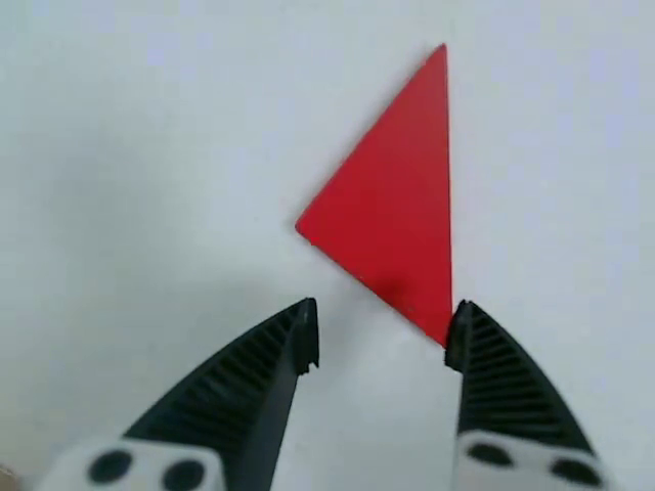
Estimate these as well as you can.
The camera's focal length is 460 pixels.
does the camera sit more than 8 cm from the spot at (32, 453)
Yes.
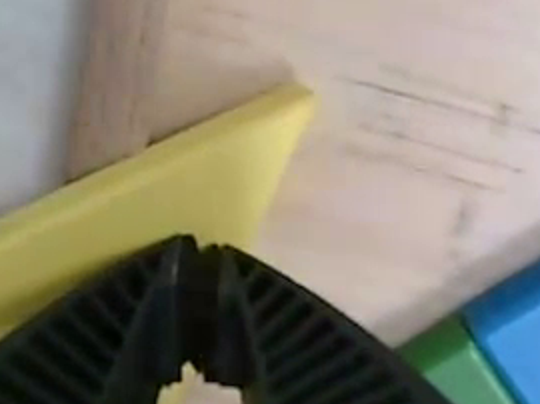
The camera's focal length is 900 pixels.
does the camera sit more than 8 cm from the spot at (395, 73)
Yes.
